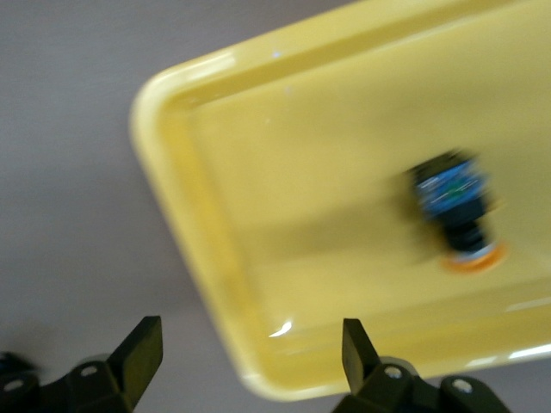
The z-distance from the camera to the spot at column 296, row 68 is 199 mm.
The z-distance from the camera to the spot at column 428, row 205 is 209 mm.
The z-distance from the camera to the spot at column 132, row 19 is 200 mm.
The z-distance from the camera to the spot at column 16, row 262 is 267 mm.
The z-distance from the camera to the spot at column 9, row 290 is 278 mm.
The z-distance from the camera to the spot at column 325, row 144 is 221 mm.
